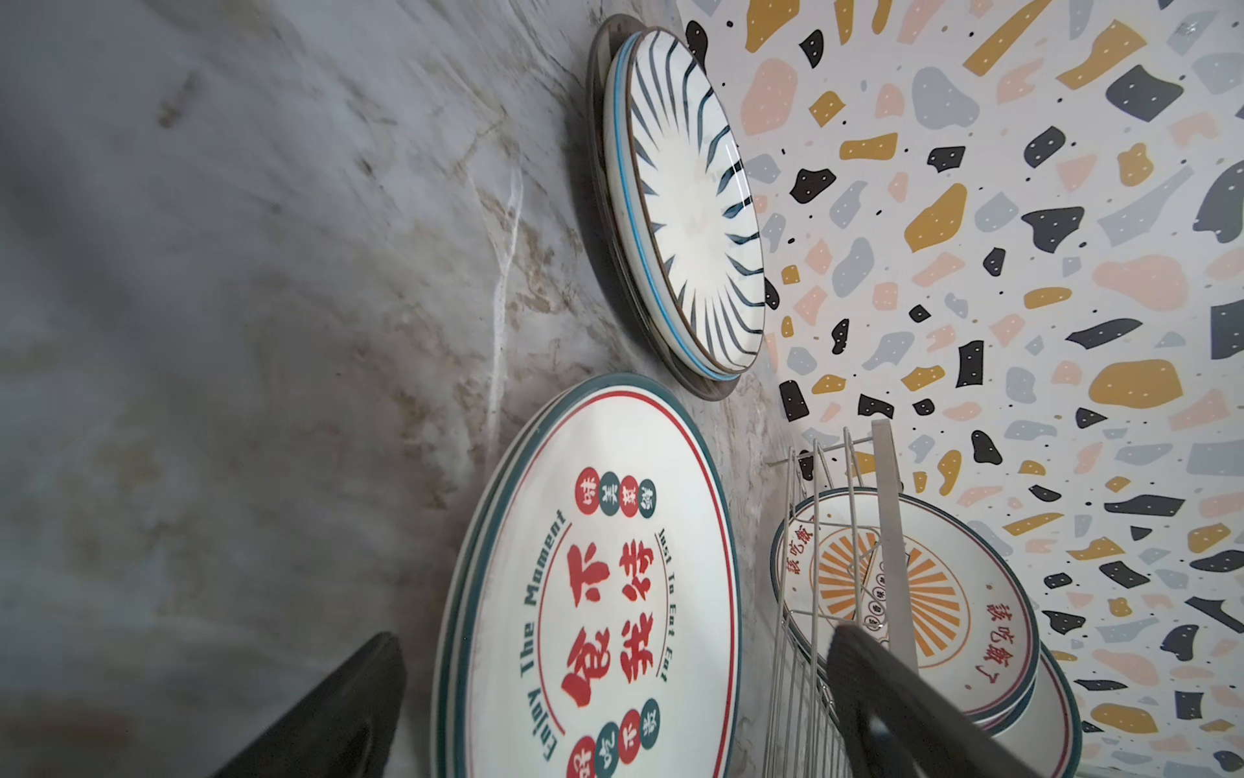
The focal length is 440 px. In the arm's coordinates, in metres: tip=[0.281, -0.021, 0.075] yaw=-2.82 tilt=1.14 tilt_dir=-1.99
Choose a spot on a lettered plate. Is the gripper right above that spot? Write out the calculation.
Lettered plate: pixel (974, 617)
Where the gripper would land: (480, 640)
Offset right in the image ≈ 0.361 m
Offset up in the image ≈ -0.030 m (measured in the arm's xy plane; from this camera angle, the point appears above the landing spot)
Image right, in the arm's axes = (cos(yaw), sin(yaw)) = (cos(-2.82), sin(-2.82)) = (-0.949, -0.316)
Image up, in the arm's axes = (-sin(yaw), cos(yaw)) = (0.316, -0.949)
Move = offset right * image right + offset up * image up = 0.361 * (-0.949, -0.316) + (-0.030) * (0.316, -0.949) = (-0.352, -0.086) m
New position = tip + move = (0.281, -0.021) + (-0.352, -0.086) = (-0.071, -0.107) m
Length of the move = sqrt((-0.352)^2 + (-0.086)^2) = 0.362 m
Lined up (within 0.02 m)? 0.362 >= 0.02, so no
